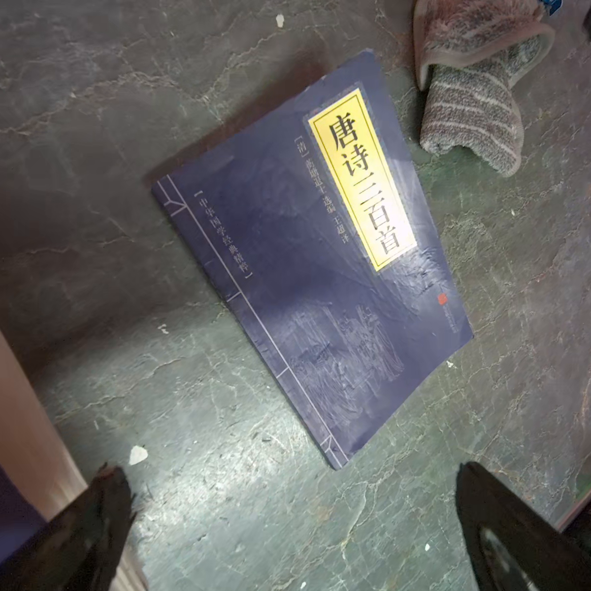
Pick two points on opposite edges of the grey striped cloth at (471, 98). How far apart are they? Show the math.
Real size ≈ 6.5 cm
Edge pixels: (429, 91), (517, 106)
Size in pixels = sqrt((517 - 429)^2 + (106 - 91)^2) = 89 px
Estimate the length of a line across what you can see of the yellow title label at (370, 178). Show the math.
Real size ≈ 3.3 cm
Edge pixels: (339, 190), (389, 171)
Size in pixels = sqrt((389 - 339)^2 + (190 - 171)^2) = 53 px
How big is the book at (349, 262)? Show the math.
Real size ≈ 18.3 cm
Edge pixels: (260, 119), (423, 380)
Size in pixels = sqrt((423 - 260)^2 + (380 - 119)^2) = 308 px
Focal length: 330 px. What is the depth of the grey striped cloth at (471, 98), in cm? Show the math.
Depth = focal length * real size / size in pixels = 330 * 6.5 / 89 = 24.1 cm
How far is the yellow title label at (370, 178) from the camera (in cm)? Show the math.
Depth = focal length * real size / size in pixels = 330 * 3.3 / 53 = 20.5 cm
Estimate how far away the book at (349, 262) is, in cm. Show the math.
Depth = focal length * real size / size in pixels = 330 * 18.3 / 308 = 19.6 cm
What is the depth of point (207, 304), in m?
0.180
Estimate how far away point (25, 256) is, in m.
0.148
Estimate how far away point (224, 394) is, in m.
0.183
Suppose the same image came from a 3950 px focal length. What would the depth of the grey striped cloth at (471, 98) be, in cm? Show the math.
Depth = focal length * real size / size in pixels = 3950 * 6.5 / 89 = 288.5 cm
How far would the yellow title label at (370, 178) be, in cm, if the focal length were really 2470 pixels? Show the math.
Depth = focal length * real size / size in pixels = 2470 * 3.3 / 53 = 153.8 cm
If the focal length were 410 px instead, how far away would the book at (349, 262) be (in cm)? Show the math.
Depth = focal length * real size / size in pixels = 410 * 18.3 / 308 = 24.4 cm
